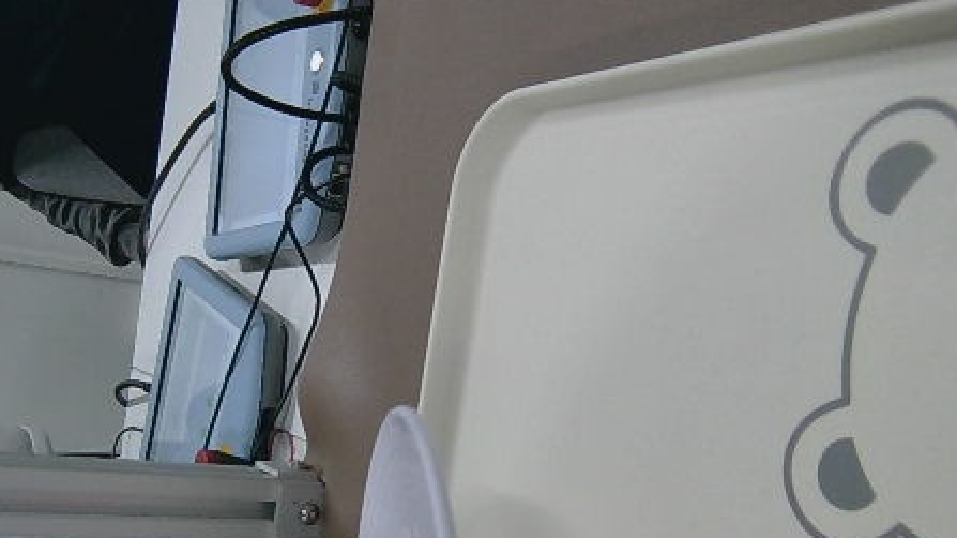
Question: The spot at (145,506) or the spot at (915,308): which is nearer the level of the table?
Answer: the spot at (915,308)

